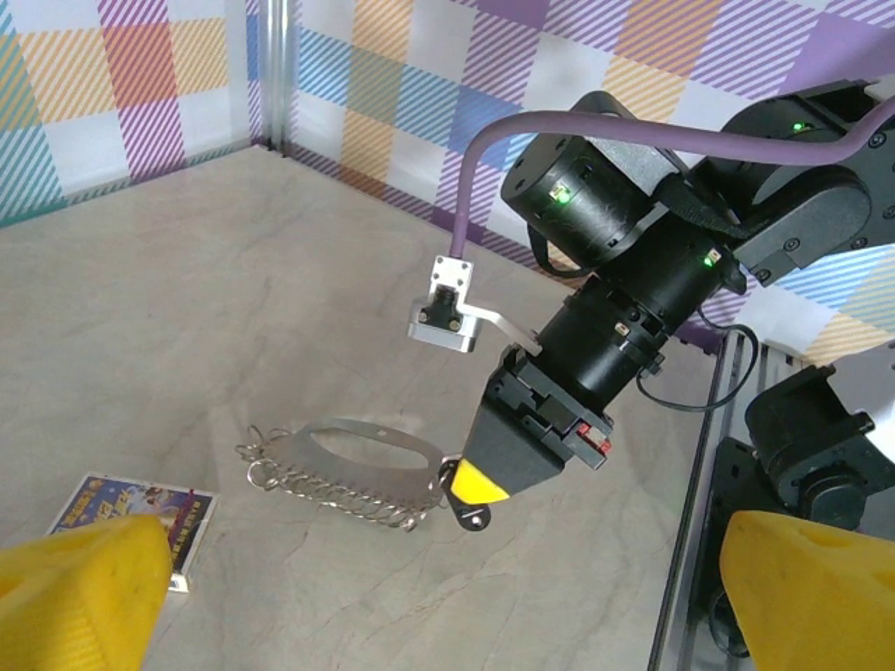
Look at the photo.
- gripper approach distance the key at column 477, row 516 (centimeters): 19
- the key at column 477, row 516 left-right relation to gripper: right
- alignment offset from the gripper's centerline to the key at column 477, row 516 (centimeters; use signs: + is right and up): (2, -18)
